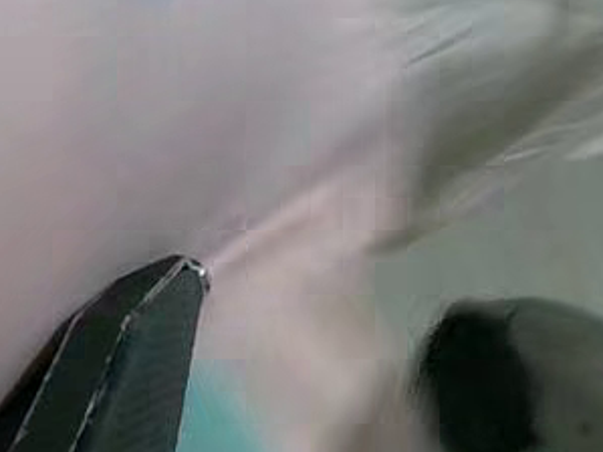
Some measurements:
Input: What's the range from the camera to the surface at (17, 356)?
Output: Looks like 3.5 in.
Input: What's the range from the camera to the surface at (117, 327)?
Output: Looks like 3.3 in.
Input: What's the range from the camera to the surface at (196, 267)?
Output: Looks like 3.6 in.
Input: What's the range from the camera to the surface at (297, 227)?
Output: Looks like 5.2 in.
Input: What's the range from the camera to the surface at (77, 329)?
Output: Looks like 3.3 in.
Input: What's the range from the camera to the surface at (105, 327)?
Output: Looks like 3.3 in.
